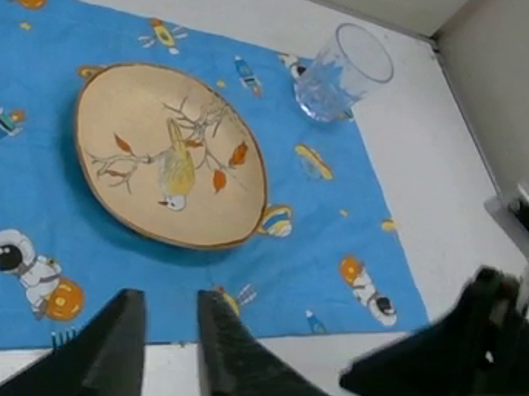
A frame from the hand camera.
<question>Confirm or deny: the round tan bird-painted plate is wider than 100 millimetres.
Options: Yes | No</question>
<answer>Yes</answer>
